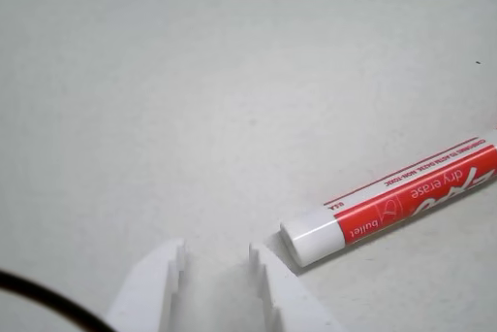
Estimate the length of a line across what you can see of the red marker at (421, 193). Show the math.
Actual span: about 1.8 cm
Endpoints: (409, 166), (428, 209)
Span in the image = sqrt((428 - 409)^2 + (209 - 166)^2) = 47 px
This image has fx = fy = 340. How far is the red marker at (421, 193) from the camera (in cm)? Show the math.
Distance from the camera = focal length * actual span / span in the image = 340 * 1.8 / 47 = 13.0 cm
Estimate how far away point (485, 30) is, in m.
0.140
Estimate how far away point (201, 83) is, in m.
0.145
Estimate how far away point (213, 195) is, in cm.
13.9
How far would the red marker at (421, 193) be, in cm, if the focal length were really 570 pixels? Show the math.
Distance from the camera = focal length * actual span / span in the image = 570 * 1.8 / 47 = 21.8 cm
